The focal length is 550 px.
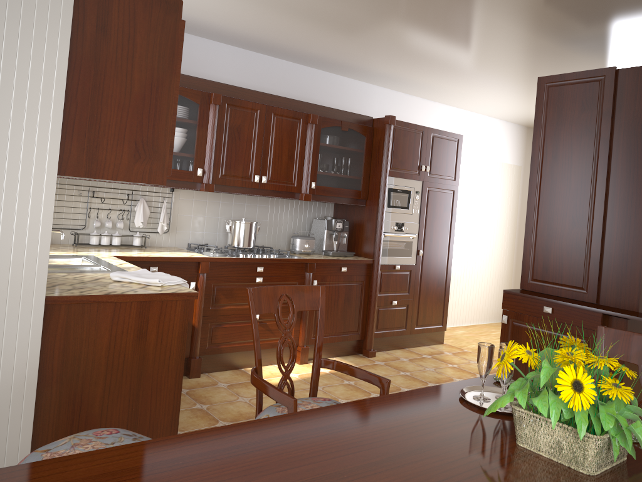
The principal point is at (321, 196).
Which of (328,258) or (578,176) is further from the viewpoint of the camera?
(328,258)

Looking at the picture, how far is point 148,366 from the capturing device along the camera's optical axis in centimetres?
227

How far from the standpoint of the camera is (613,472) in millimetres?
1103

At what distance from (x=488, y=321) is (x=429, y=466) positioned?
6002 mm

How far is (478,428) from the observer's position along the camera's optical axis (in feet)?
4.17

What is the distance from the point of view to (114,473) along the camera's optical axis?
929 mm

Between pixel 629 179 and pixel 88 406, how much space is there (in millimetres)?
2996

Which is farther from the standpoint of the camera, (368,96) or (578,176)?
(368,96)

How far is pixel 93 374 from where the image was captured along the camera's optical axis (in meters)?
2.14

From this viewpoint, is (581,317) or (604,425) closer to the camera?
(604,425)

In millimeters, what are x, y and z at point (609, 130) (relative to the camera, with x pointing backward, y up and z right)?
(-3262, 387, 1696)

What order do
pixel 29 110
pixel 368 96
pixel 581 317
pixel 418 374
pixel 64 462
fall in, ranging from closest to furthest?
pixel 64 462
pixel 29 110
pixel 581 317
pixel 418 374
pixel 368 96

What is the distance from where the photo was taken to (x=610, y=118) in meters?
3.26

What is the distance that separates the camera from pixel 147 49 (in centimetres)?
223

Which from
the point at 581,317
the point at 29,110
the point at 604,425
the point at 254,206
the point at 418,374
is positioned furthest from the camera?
the point at 254,206

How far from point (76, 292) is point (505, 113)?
525 cm

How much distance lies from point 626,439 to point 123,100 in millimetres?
1958

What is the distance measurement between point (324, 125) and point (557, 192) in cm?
185

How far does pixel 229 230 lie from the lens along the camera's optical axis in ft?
13.8

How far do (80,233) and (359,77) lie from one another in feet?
9.13

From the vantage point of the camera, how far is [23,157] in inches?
72.6

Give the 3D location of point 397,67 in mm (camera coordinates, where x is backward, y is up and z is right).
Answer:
(-4675, 1088, 648)

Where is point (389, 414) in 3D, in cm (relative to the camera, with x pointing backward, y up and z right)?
(-131, -51, 16)
